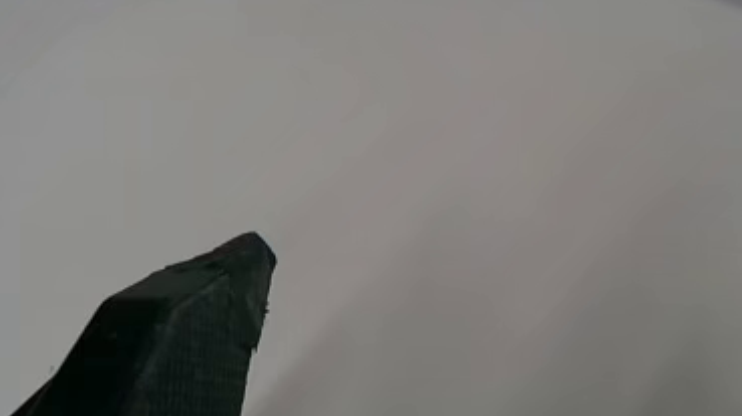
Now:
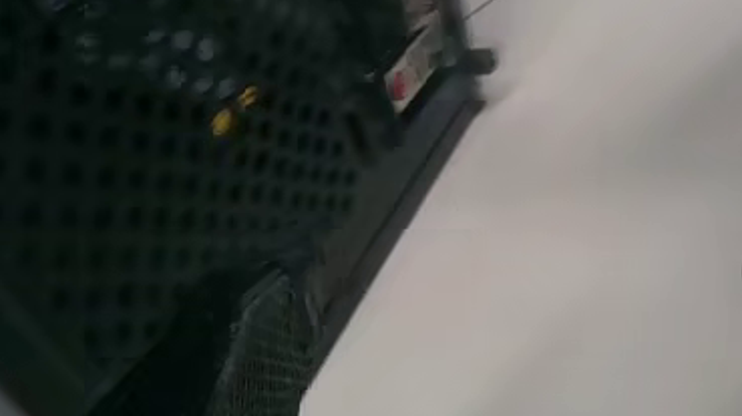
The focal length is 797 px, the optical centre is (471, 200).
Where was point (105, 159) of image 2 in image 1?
out of view
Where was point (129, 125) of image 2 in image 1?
out of view
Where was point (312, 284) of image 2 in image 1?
on the gripper
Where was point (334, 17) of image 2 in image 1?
out of view
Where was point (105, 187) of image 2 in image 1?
out of view
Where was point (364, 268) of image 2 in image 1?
out of view
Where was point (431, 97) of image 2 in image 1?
out of view
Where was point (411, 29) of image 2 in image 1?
out of view
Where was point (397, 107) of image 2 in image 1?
out of view
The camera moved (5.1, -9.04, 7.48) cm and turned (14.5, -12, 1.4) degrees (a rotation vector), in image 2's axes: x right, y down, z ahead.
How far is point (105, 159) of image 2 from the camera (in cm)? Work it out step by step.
Same point in image 1: out of view, so can't triangulate
Depth by eye ≈ 15.0 cm
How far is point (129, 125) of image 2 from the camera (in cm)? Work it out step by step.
Same point in image 1: out of view, so can't triangulate
Depth by eye ≈ 15.4 cm
